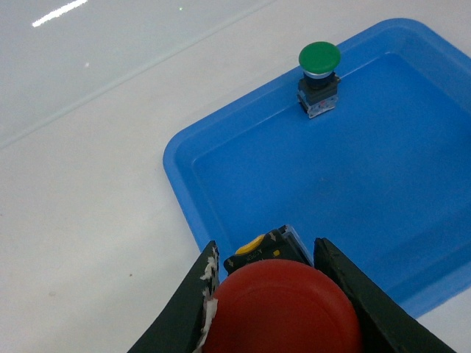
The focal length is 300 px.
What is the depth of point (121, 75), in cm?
44.7
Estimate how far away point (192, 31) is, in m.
0.448
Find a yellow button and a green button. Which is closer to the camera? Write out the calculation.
Yellow button: pixel (247, 248), depth ~ 10.8 cm
Green button: pixel (319, 58), depth ~ 27.9 cm
Comparison: 10.8 < 27.9
Closer to the camera: yellow button
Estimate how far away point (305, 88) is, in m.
0.310
